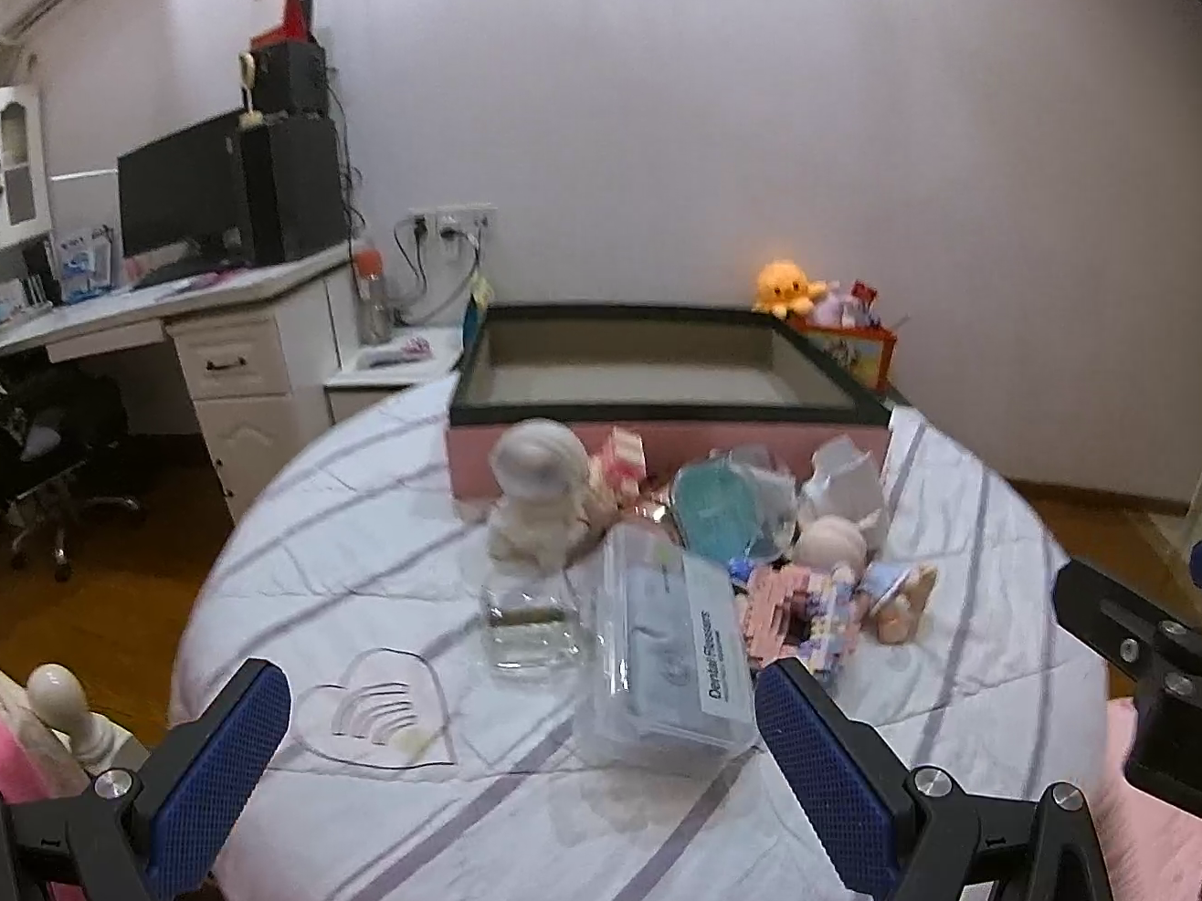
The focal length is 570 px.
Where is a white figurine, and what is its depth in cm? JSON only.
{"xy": [538, 462], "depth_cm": 27.4}
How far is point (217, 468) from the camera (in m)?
1.295
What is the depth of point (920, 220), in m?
1.145
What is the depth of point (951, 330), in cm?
129.0
